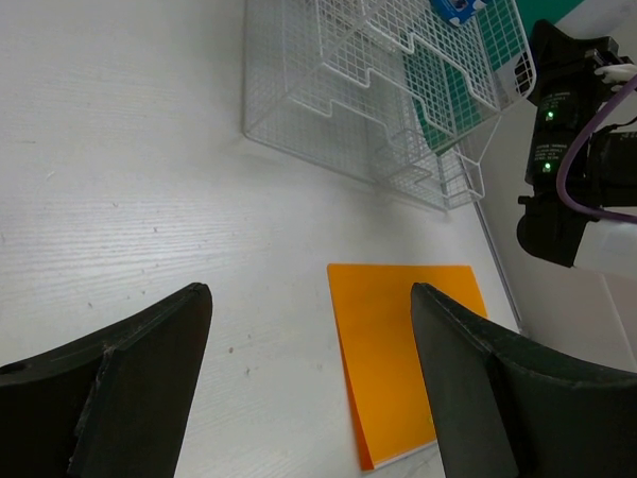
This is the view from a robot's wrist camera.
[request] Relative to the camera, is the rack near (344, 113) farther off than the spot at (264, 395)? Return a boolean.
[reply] True
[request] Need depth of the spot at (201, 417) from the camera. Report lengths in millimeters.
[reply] 366 millimeters.
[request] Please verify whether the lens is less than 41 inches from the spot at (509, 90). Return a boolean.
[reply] True
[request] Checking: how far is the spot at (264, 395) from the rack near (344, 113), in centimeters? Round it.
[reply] 42 centimeters.
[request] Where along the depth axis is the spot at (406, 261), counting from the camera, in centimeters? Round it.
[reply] 61 centimeters.
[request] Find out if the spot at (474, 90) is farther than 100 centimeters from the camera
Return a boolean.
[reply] False
